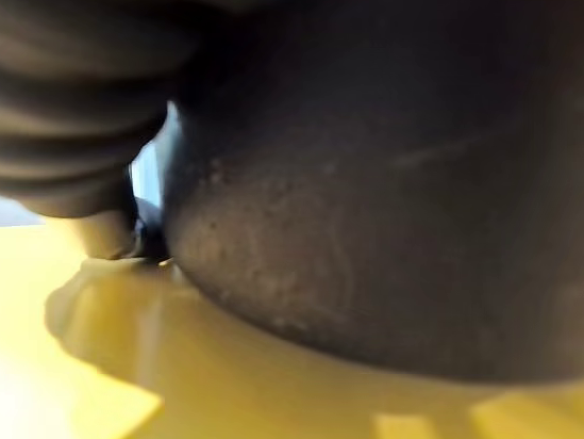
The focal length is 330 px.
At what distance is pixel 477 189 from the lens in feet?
0.232

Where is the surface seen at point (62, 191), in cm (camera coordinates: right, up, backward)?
(-5.3, 0.7, -7.8)

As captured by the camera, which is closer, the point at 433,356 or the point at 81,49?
the point at 81,49

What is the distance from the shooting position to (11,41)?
0.045m

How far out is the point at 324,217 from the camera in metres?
0.074

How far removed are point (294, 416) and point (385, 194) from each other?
0.179ft

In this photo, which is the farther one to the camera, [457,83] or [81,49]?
[457,83]

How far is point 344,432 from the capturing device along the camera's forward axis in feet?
0.237

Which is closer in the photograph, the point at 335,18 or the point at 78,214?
the point at 335,18

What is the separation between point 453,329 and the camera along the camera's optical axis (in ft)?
0.250

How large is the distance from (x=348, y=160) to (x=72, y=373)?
0.093 meters

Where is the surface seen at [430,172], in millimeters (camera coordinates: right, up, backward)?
(29, 10, -73)

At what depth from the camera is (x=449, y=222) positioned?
69 millimetres

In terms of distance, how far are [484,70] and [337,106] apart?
0.095 feet

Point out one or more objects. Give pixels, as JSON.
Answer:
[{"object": "yellow board", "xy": [280, 411]}]

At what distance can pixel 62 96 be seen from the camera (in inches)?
2.15

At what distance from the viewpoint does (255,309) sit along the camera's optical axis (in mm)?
91

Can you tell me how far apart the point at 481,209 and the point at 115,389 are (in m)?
0.096
